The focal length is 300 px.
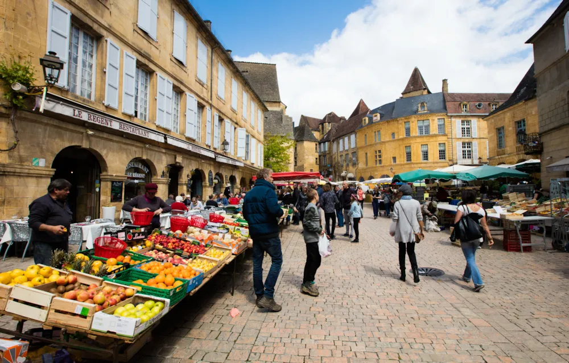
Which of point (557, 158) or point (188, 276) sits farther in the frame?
point (557, 158)

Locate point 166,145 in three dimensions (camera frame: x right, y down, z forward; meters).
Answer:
(-4.82, -1.48, 12.33)

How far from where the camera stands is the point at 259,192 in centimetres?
427

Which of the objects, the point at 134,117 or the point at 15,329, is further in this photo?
the point at 134,117

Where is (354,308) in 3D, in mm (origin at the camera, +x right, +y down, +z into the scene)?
(998, 1820, 4320)

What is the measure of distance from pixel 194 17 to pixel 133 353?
1525cm

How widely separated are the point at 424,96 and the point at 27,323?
46.6 metres

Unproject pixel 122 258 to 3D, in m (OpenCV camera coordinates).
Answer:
(-2.26, 1.07, 4.21)

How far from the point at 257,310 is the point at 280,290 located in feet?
2.90

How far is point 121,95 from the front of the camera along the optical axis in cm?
987

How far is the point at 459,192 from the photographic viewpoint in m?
18.2

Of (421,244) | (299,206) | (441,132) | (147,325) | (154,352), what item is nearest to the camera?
(147,325)

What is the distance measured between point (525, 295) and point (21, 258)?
9.64m

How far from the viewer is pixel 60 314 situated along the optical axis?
2449 mm

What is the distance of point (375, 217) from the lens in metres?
17.0

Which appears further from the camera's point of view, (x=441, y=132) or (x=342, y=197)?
(x=441, y=132)

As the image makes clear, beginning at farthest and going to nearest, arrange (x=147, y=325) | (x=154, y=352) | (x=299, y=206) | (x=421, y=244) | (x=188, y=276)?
(x=299, y=206), (x=421, y=244), (x=188, y=276), (x=154, y=352), (x=147, y=325)

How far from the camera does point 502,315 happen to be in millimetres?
4031

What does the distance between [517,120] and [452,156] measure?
16.3m

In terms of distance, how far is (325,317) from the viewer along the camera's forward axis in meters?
4.06

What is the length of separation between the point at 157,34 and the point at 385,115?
38.6 metres

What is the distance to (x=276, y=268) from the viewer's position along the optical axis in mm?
4293

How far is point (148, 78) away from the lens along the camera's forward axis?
1180 centimetres
